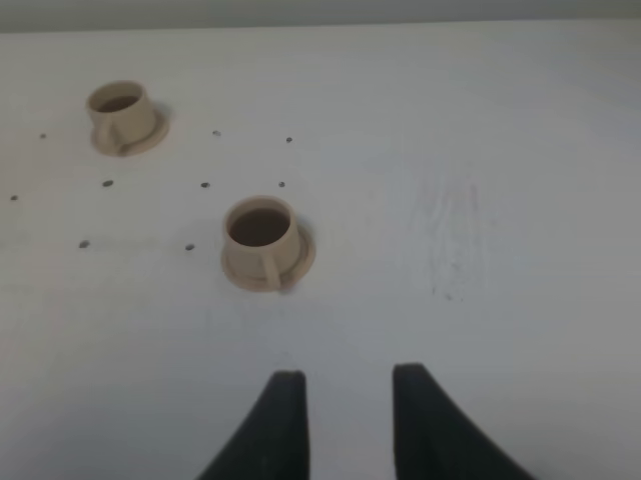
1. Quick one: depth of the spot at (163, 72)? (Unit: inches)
It's about 26.6 in away.
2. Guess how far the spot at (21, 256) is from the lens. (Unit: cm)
Close to 49.3 cm.
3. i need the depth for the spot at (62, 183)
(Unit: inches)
21.8 in, roughly.
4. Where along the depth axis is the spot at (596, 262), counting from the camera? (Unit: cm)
Estimated at 44.1 cm.
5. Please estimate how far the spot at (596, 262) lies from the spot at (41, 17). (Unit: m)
It's about 0.708 m.
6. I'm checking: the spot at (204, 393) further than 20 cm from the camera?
yes
